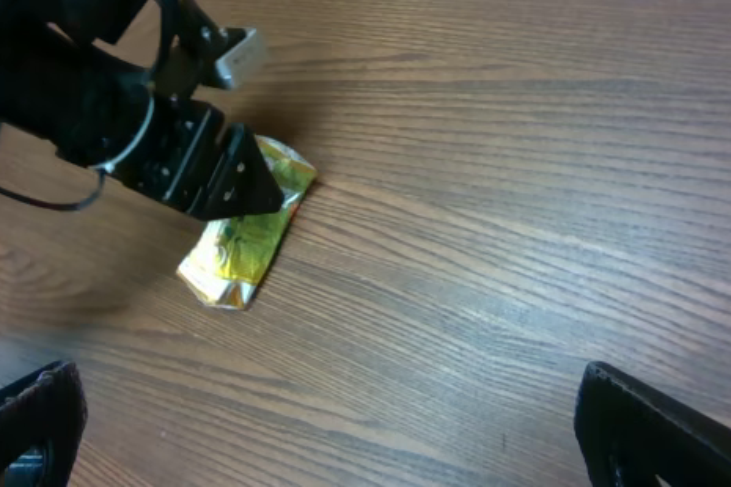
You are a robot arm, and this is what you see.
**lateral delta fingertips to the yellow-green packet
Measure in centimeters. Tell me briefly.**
Roughly 7.9 centimetres to the left for the yellow-green packet.

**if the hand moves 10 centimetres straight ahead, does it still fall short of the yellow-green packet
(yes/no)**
Yes

